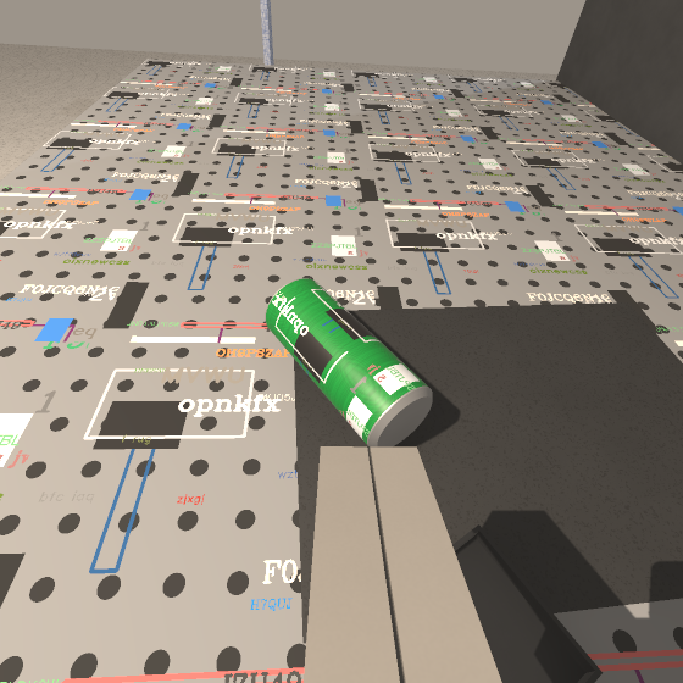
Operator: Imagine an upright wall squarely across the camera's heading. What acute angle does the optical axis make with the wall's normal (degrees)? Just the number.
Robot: 46
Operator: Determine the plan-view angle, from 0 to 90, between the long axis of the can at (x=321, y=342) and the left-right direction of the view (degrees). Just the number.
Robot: 54
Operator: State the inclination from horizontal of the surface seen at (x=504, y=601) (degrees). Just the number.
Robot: 0
